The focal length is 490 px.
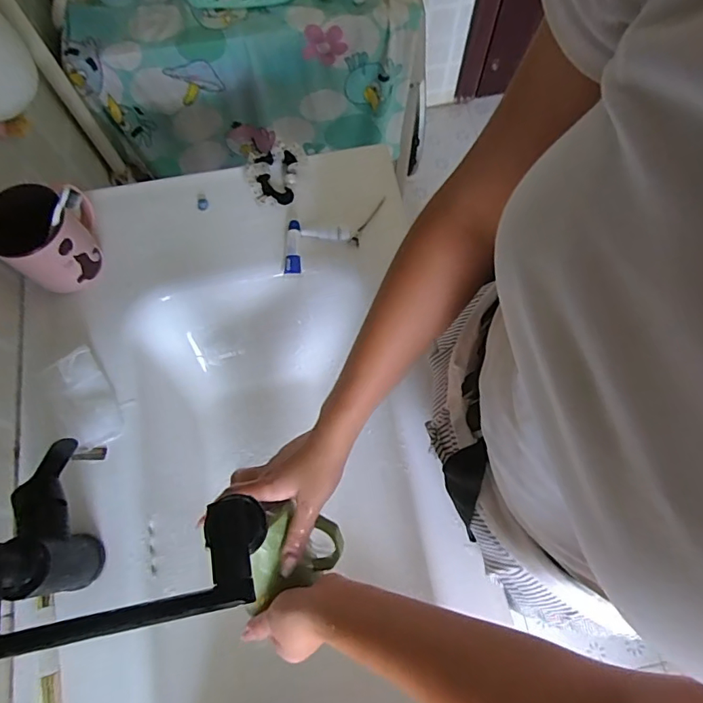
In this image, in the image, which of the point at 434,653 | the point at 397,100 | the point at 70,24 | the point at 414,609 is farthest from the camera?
the point at 397,100

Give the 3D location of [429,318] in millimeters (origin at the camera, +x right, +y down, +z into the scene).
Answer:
(64, -27, 403)

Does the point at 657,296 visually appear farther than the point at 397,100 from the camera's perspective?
No

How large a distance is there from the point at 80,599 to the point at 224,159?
0.79 metres

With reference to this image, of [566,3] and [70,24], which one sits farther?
[70,24]

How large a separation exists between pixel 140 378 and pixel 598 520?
21.55 inches

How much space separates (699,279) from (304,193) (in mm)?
539

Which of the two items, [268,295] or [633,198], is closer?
[633,198]

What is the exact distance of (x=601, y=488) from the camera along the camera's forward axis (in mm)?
184

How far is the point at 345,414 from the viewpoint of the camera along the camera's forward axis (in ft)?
1.45

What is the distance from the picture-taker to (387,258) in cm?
61.5

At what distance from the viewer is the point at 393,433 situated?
0.55 metres

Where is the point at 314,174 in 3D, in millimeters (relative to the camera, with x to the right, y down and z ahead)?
(-48, -230, 639)

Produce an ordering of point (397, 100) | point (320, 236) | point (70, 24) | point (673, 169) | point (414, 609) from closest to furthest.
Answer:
1. point (673, 169)
2. point (414, 609)
3. point (320, 236)
4. point (70, 24)
5. point (397, 100)

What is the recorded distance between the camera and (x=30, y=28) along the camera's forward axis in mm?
686

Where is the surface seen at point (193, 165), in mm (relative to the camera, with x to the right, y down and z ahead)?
(-311, -364, 965)

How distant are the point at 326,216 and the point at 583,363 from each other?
0.49 metres

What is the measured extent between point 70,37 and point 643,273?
918mm

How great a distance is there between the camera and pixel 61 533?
0.45 metres

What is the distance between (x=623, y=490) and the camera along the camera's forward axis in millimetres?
174

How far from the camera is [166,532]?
55.5 cm

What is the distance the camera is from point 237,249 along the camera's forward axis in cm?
62.3

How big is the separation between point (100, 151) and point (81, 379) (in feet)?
1.75
